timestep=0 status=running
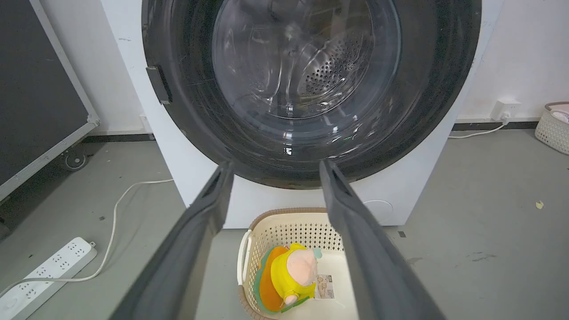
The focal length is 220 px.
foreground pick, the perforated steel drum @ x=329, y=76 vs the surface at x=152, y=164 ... the perforated steel drum @ x=329, y=76
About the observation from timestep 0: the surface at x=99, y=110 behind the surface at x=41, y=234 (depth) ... 32 centimeters
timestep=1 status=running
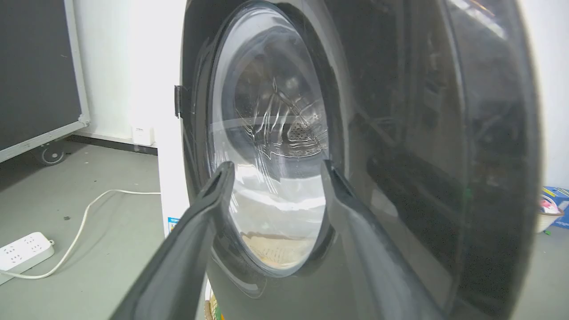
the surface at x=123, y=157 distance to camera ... 107 centimeters
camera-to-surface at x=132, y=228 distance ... 70 centimeters
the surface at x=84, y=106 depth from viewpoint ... 96 centimeters
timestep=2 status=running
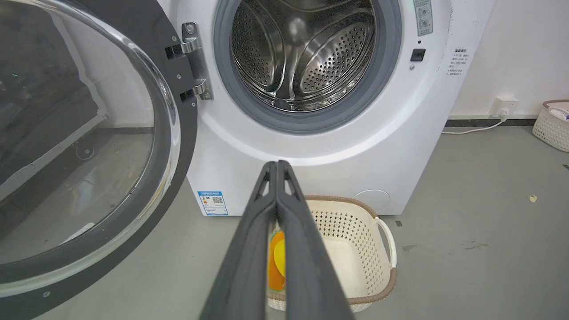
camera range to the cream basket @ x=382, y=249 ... 46 centimeters
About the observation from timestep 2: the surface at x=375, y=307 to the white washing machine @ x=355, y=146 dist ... 37 centimeters
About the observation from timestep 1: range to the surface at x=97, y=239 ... 64 centimeters
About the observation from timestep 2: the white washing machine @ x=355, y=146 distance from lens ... 50 centimeters
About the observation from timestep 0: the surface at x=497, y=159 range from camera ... 84 centimeters
